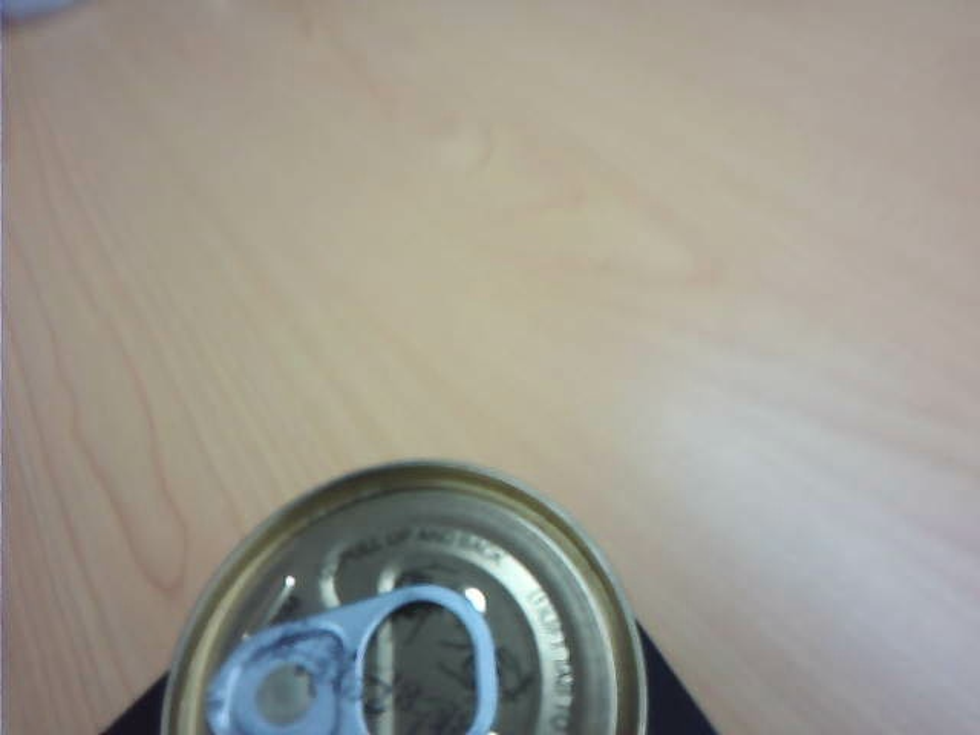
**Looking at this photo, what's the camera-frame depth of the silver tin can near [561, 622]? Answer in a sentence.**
It's about 88 mm away.

